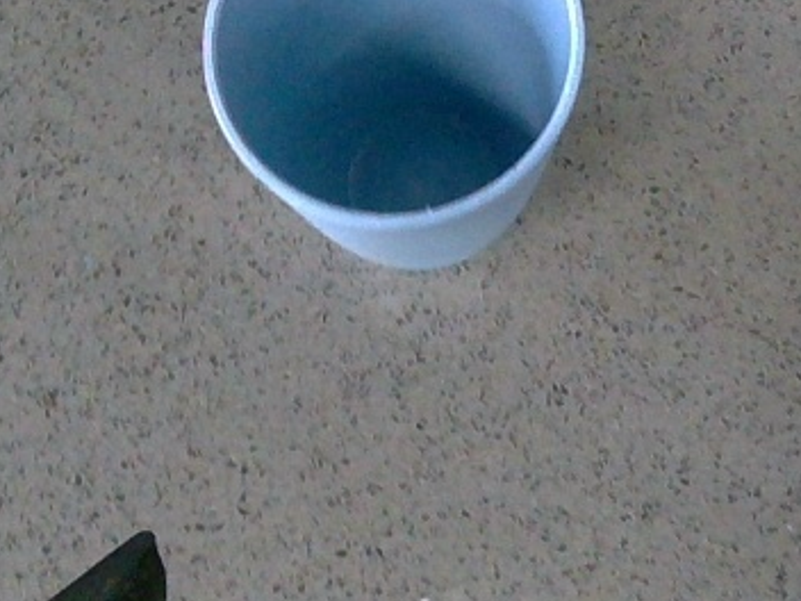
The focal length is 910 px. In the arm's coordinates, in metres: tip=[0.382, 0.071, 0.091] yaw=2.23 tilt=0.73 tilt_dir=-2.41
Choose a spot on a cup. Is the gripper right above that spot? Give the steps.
Cup: pixel (399, 62)
Spot straight below the gripper: (504, 562)
Error right in the image ≈ -0.033 m
Error up in the image ≈ 0.139 m
Image right, in the arm's axes = (cos(yaw), sin(yaw)) = (cos(2.23), sin(2.23)) = (-0.612, 0.790)
Image up, in the arm's axes = (-sin(yaw), cos(yaw)) = (-0.790, -0.612)
Move = error right × image right + error up × image up = -0.033 × (-0.612, 0.790) + 0.139 × (-0.790, -0.612) = (-0.090, -0.111) m
New position = tip + move = (0.382, 0.071) + (-0.090, -0.111) = (0.292, -0.040) m
Distance to move = √((-0.090)² + (-0.111)²) = 0.143 m
Lined up (within 0.02 m)? 0.143 ≥ 0.02, so no
